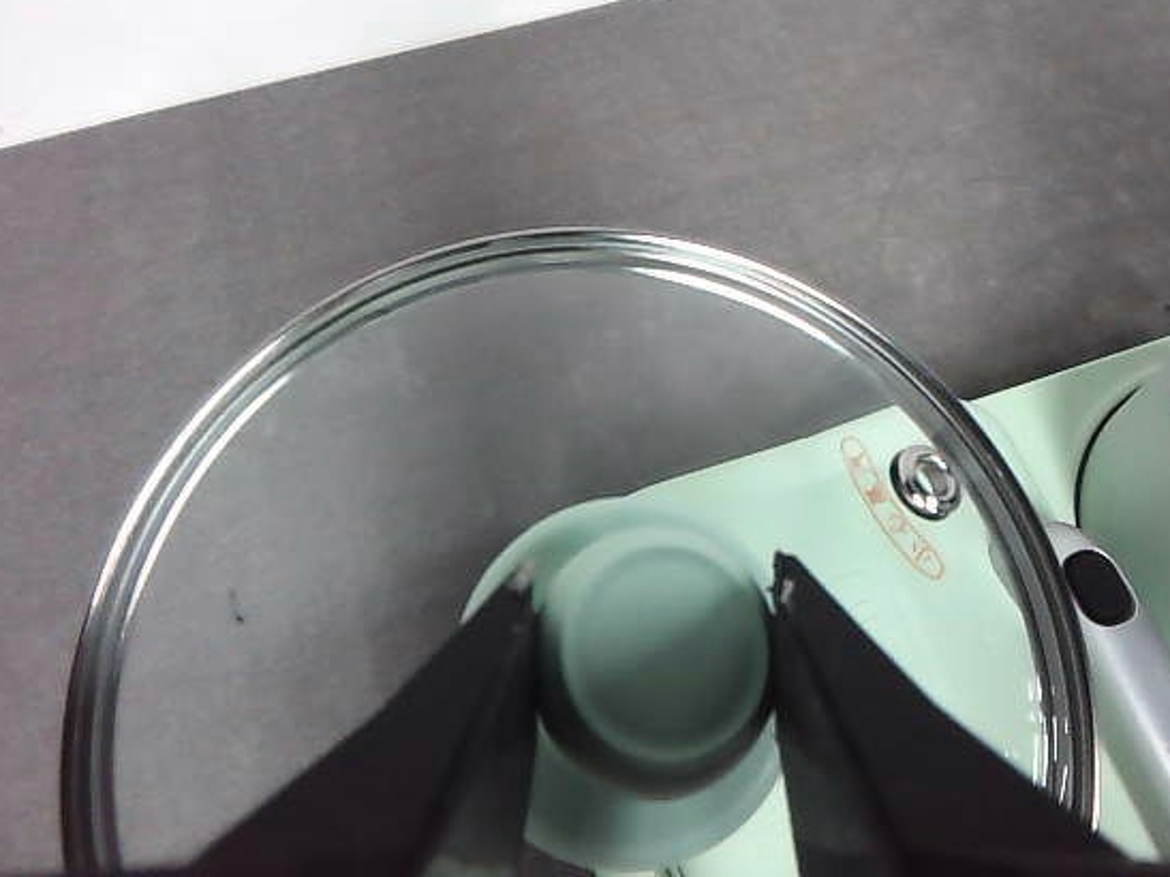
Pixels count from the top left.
The smooth rounded green knob is the target. Does the small oval orange label need to go farther from the camera or closer to it to reach it? Answer with one word.
Closer
which way must the small oval orange label travel sideways to end up centred in the photo?
Left
In the picture, would the smooth rounded green knob be moved right or left to get to the small oval orange label?
Right
Is the smooth rounded green knob wider than a width of 1.2 cm? Reply YES or NO.
YES
